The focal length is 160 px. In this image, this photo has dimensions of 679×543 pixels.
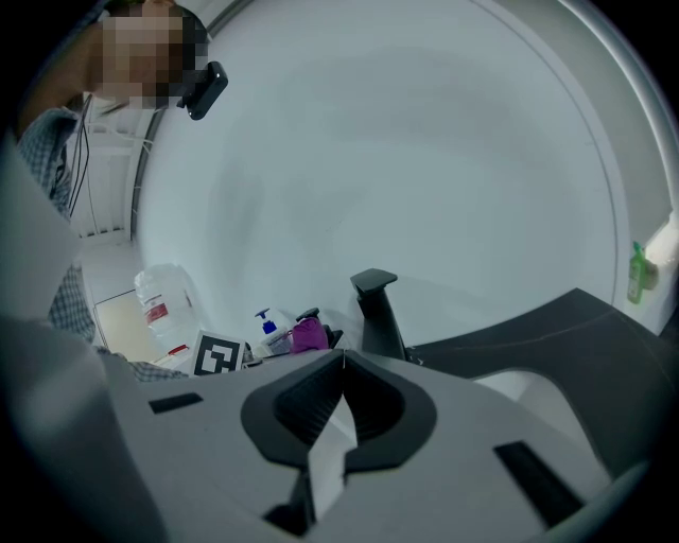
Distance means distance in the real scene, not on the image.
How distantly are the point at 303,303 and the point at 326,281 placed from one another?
0.088m

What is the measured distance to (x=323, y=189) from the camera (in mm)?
290

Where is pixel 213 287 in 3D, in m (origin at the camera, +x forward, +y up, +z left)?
(0.518, -0.066, 0.489)

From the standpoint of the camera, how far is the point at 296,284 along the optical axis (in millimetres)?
366

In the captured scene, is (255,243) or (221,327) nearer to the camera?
(255,243)

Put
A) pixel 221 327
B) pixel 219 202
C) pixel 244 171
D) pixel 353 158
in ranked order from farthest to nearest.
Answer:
pixel 221 327
pixel 219 202
pixel 244 171
pixel 353 158

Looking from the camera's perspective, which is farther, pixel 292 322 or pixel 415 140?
pixel 292 322

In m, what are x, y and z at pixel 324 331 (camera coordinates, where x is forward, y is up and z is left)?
(0.281, -0.111, 0.032)

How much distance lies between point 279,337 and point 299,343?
13.4 cm

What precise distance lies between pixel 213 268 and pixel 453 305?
70.9 centimetres

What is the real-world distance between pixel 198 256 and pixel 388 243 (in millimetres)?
696

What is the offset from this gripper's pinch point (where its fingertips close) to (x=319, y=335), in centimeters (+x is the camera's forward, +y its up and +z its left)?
(16.3, -6.2, 3.1)

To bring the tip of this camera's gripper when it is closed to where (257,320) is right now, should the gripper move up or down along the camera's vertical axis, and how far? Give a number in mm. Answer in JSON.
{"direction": "down", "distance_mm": 104}

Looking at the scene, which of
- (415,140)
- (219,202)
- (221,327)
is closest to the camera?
(415,140)

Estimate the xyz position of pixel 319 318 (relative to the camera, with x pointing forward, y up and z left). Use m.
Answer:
(0.367, -0.113, 0.051)

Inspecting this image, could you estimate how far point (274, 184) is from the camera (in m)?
0.325

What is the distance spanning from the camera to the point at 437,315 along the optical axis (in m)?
0.273

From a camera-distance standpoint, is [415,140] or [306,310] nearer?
[415,140]

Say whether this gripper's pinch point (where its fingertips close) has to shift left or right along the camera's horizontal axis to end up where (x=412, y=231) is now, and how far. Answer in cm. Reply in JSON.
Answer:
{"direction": "right", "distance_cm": 12.7}

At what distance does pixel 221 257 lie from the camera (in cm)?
45.5

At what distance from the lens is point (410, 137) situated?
21.0cm

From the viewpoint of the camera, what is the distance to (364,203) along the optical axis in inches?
10.66

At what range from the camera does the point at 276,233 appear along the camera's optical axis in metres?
0.353

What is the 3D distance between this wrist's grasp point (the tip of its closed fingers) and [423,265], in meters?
0.226

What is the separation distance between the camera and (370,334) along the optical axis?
0.632 ft

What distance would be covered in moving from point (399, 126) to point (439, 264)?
0.250 m

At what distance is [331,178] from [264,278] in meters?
0.294
